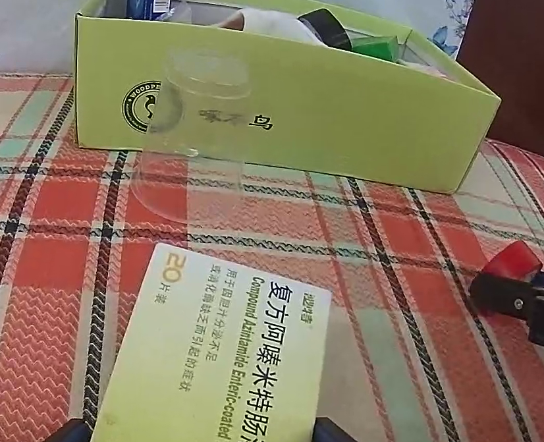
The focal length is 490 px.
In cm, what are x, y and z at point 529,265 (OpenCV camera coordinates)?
(15.8, 2.0, 27.0)

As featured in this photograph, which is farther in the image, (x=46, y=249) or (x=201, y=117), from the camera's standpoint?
(x=201, y=117)

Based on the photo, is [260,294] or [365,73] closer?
[260,294]

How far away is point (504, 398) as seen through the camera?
224 mm

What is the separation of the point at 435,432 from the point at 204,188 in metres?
0.175

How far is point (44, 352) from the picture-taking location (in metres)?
0.178

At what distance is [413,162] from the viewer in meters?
0.344

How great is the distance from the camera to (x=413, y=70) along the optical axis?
294 mm

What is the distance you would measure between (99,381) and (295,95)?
20.2 centimetres

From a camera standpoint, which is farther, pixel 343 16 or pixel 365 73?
pixel 343 16

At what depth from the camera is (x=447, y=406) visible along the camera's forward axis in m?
0.209

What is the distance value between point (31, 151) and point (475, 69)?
0.438m

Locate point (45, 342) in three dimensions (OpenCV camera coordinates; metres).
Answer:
(-0.093, 0.049, 0.181)

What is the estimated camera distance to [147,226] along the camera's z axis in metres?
0.252

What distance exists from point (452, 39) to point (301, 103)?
10.08 inches

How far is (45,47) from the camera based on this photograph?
392 millimetres

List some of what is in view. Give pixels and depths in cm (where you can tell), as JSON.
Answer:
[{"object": "upturned clear cup", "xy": [191, 138]}, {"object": "yellow box", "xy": [205, 422], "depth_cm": 12.2}]

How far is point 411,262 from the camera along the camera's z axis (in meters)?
0.288
